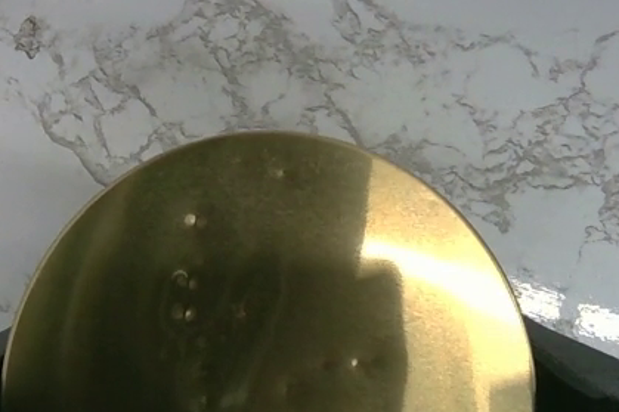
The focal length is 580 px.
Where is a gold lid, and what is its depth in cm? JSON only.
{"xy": [269, 358], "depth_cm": 8.5}
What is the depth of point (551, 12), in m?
0.17
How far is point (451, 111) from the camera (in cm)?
16.3
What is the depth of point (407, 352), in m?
0.08
